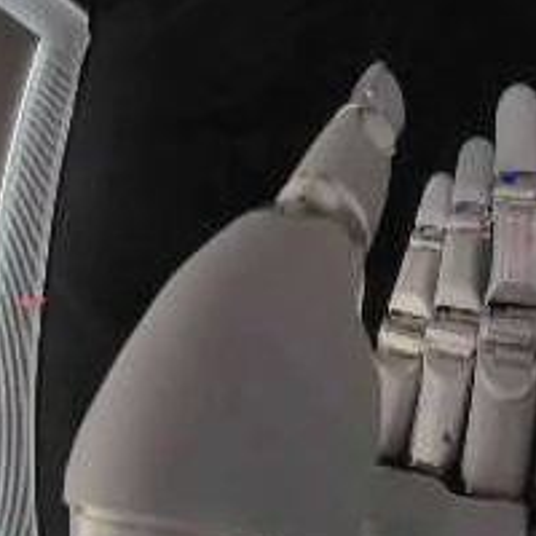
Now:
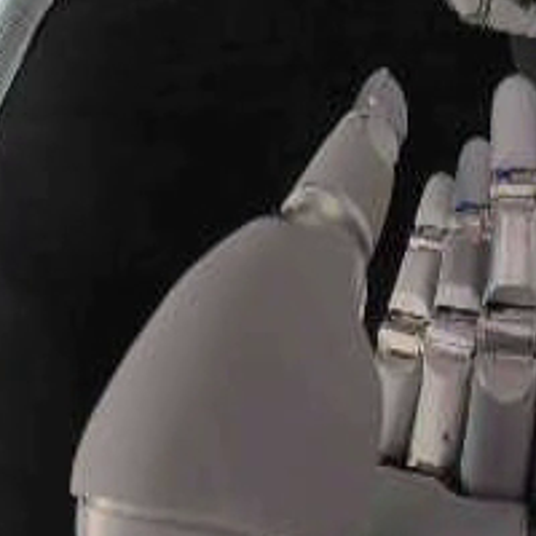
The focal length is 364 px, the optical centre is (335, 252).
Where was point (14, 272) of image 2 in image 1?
[110, 311]
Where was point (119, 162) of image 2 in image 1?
[197, 169]
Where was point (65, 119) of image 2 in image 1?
[130, 145]
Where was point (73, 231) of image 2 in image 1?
[164, 253]
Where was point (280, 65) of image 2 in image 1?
[345, 21]
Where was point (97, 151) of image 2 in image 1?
[172, 165]
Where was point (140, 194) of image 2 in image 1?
[228, 194]
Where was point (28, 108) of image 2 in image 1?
[88, 149]
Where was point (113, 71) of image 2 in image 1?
[169, 82]
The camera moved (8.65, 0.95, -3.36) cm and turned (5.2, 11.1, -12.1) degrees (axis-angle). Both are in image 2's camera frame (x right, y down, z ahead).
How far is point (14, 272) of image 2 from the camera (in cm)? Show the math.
Same point in image 1: (110, 311)
Lens distortion: too large to triangulate
Estimated depth ≈ 76.6 cm
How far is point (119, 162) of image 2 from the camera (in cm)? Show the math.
Same point in image 1: (197, 169)
Lens distortion: too large to triangulate
Estimated depth ≈ 82.6 cm
